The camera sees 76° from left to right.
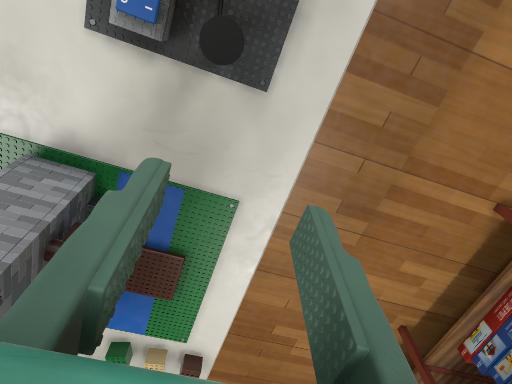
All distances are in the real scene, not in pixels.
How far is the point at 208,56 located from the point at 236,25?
0.028 metres

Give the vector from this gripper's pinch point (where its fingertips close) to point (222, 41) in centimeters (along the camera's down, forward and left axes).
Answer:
(-10.7, 8.1, 1.4)

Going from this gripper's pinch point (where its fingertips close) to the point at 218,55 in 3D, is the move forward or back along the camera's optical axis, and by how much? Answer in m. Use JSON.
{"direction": "forward", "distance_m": 0.086}

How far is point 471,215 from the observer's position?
4.636 feet

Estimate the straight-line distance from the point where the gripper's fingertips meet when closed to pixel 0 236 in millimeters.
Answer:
236

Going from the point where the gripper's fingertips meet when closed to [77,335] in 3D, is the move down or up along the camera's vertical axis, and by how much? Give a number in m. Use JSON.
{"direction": "down", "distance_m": 0.029}

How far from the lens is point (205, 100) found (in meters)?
0.359

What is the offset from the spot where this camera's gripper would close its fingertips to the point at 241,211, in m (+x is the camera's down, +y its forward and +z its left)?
(0.024, 0.282, 0.010)

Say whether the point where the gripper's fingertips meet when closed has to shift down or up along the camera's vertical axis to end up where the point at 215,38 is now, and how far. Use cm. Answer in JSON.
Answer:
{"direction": "up", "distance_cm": 10.9}

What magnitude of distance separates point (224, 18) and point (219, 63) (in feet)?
0.095

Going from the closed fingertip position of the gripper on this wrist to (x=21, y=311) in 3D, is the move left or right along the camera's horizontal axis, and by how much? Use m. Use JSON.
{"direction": "left", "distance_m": 0.032}

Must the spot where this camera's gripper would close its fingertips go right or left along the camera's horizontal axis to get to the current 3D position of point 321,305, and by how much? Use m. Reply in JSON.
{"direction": "right", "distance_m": 0.030}

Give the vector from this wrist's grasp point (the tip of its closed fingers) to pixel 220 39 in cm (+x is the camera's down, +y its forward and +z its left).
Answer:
(-10.9, 8.1, 1.5)

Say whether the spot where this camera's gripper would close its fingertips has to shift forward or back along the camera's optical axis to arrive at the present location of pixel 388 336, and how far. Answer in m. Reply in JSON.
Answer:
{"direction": "back", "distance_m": 0.063}

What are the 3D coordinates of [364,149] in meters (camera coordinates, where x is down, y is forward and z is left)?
(-0.164, 1.251, -0.418)

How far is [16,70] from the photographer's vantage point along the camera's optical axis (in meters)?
0.338

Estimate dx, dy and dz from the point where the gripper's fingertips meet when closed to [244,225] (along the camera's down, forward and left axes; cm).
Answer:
(4.3, 29.3, 0.6)

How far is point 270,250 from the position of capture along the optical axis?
57.77 inches

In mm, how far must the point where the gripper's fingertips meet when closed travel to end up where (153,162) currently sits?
40

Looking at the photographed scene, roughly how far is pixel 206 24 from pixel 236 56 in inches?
1.12
